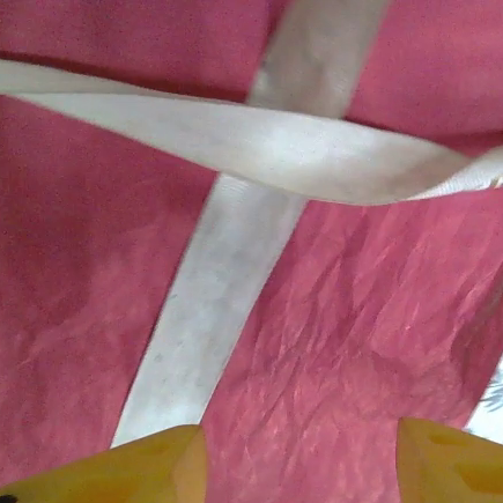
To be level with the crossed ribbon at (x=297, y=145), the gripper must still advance 42 mm.
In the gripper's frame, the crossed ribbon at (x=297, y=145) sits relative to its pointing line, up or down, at 53 mm up.
